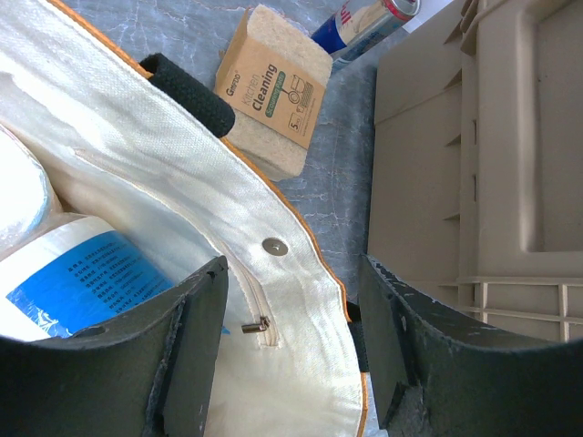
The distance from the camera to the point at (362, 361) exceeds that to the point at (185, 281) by 9 centimeters.
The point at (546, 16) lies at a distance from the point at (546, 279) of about 18 centimeters.
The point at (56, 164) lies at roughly 18 centimeters from the camera.
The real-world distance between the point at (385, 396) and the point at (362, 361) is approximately 11 centimeters.
